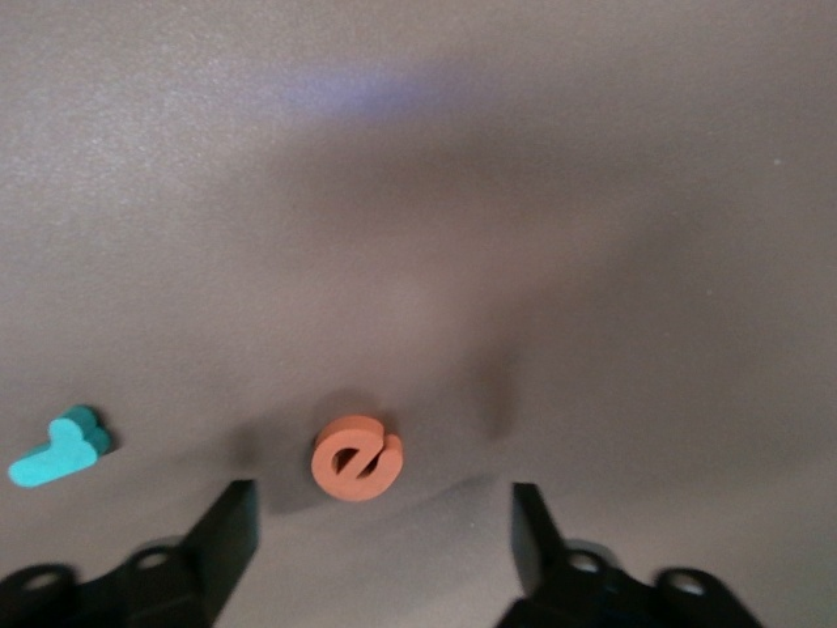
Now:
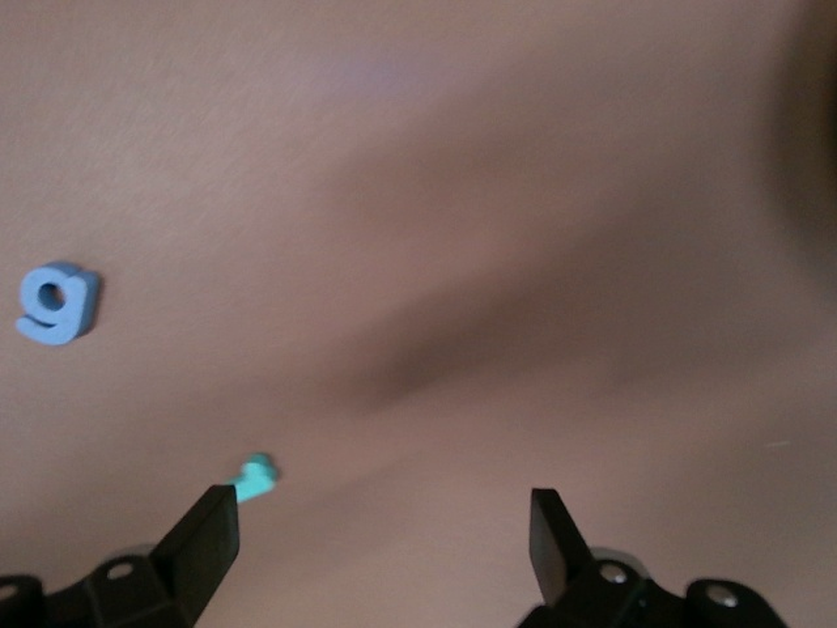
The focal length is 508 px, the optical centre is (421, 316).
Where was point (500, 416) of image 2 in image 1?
[466, 364]
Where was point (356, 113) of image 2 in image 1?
out of view
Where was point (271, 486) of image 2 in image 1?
[95, 458]
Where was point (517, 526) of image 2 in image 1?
[483, 535]
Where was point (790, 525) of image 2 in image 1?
out of view
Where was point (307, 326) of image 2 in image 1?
[156, 191]
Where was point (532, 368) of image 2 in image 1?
[520, 288]
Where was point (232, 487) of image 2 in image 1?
on the gripper
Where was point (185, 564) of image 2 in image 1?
on the gripper
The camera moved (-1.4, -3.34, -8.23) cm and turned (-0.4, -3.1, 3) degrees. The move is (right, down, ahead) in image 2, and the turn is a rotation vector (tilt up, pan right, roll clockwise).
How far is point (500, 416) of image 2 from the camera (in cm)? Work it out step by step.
Match in image 1: (466, 364)
Lens distortion: small
Corrected for the turn = (466, 364) rotated by (0.4, 3.1, -3) degrees = (496, 358)
Parallax in y = 358 - 416 = -58 px
Pixels from centre = 358 - 316 = 42 px
Depth = (focal length × move down - pixels from centre × move ahead) / parallax = (508 × (-3.34) - 42 × (-8.23)) / (-58) = (-1696.72 - (-345.66)) / (-58) = -1351.06 / (-58) = 23.3 cm
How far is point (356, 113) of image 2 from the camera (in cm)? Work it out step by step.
Match in image 1: out of view, so can't triangulate
Depth ≈ 18.6 cm
